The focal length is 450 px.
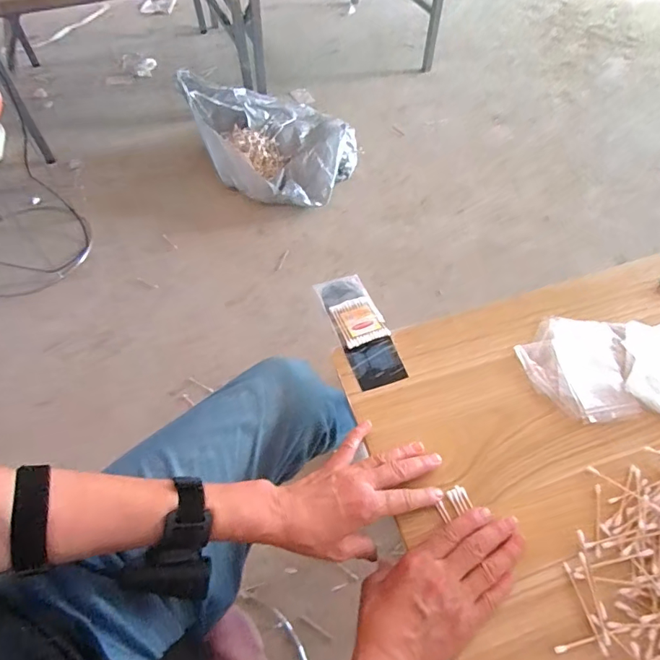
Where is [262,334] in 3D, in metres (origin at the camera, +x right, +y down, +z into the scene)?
(-0.182, 0.013, 1.201)

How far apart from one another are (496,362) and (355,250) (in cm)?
83.5

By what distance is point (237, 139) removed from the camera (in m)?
1.458

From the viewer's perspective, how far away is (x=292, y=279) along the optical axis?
1251 millimetres

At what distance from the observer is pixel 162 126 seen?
169.2 centimetres

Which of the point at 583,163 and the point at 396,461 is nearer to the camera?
the point at 396,461

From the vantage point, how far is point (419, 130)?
1.672 m

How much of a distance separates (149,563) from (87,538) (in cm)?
6.8

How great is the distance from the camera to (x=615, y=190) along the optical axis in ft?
4.781

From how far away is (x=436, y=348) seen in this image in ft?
1.821

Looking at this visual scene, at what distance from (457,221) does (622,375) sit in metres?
0.962

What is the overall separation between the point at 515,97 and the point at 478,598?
190.4 cm

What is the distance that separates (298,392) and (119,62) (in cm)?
198.5

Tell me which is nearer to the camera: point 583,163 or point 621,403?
point 621,403

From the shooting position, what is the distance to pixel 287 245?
1.334 m

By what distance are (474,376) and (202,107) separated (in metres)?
1.275

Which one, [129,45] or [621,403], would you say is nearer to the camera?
[621,403]

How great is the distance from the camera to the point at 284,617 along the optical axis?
0.832 metres

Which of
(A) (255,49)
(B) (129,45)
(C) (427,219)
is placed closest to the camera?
(C) (427,219)

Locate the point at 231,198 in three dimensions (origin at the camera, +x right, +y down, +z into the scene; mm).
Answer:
(-318, -425, 1442)

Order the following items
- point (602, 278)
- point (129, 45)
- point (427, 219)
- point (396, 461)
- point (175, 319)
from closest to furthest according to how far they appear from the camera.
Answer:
point (396, 461), point (602, 278), point (175, 319), point (427, 219), point (129, 45)

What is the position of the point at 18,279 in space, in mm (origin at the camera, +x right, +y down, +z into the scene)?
(-877, -143, 1257)

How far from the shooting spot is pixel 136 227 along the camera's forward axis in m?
1.390
